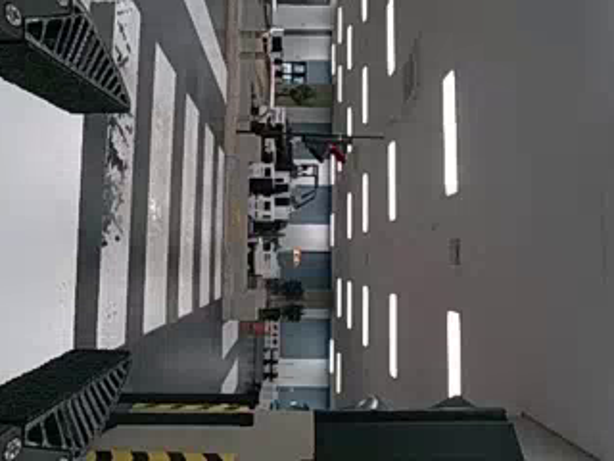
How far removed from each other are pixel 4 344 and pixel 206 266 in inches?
193.80

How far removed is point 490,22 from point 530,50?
811 mm

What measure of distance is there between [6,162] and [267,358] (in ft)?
45.874

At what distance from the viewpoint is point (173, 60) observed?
11.944ft

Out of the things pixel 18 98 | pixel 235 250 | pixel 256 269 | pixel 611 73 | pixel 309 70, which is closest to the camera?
pixel 18 98

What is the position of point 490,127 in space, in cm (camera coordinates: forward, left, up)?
(351.7, -150.9, 85.1)

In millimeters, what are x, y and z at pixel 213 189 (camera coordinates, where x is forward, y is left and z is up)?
(5683, 1289, 569)

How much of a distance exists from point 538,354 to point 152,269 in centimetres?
278.3

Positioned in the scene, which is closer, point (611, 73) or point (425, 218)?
point (611, 73)

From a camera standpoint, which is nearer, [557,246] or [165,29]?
[557,246]

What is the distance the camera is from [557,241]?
2.613 m

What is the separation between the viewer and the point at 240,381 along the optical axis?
9346 millimetres

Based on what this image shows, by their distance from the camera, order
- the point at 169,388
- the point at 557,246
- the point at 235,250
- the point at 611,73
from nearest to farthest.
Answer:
the point at 611,73
the point at 557,246
the point at 169,388
the point at 235,250

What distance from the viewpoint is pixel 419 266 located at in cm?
532.8

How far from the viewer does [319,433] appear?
4.917ft

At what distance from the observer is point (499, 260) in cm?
332.3

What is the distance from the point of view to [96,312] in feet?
7.434

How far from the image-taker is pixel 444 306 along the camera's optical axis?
14.624ft

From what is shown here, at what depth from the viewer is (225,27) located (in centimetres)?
631.6

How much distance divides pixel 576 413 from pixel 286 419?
1687 mm

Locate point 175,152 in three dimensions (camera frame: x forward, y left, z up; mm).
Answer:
(3780, 1217, 718)

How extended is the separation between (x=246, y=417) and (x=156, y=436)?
23.99 inches

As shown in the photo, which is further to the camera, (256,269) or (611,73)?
(256,269)
